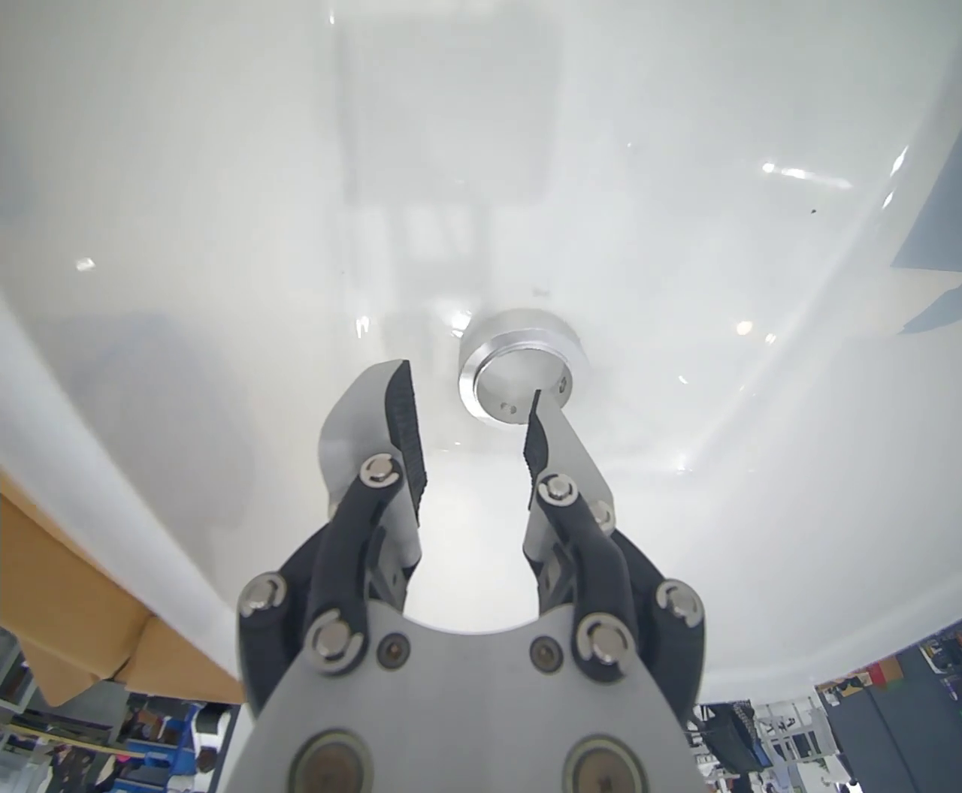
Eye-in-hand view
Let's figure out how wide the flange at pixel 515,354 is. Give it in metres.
Around 0.047 m across.

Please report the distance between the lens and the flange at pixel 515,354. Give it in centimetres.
Approximately 13.5 cm.

